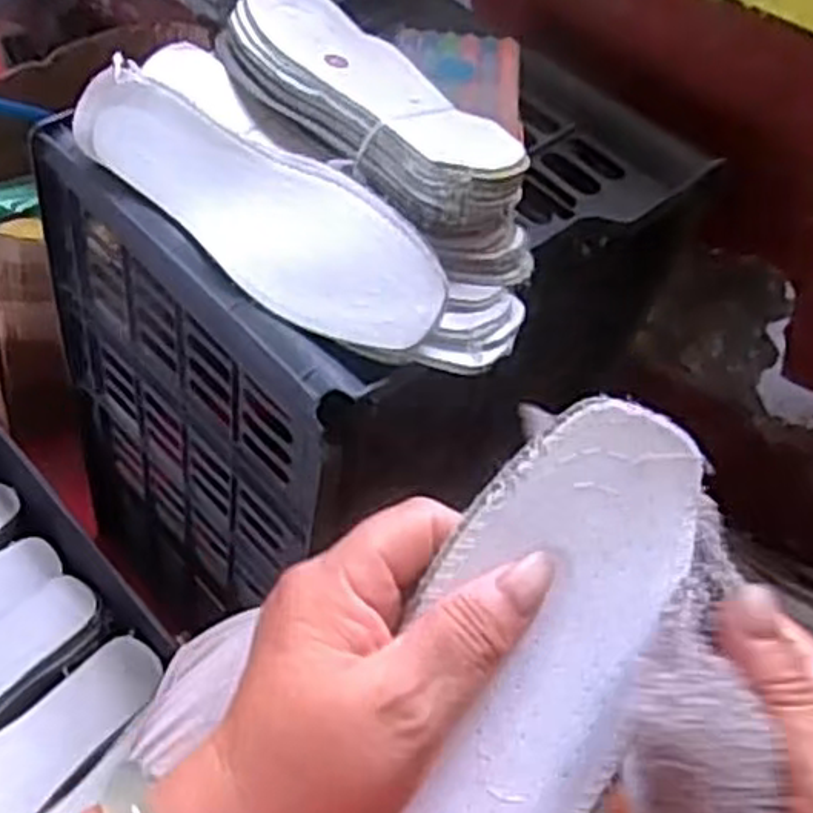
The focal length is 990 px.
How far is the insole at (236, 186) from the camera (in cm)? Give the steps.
Edges: (78, 99), (437, 324)
Physical size ≈ 22.5 cm
Size in the image = √((437 - 78)² + (324 - 99)²) = 424 px
Depth = focal length × physical size / size in the image = 990 × 22.5 / 424 = 52.5 cm
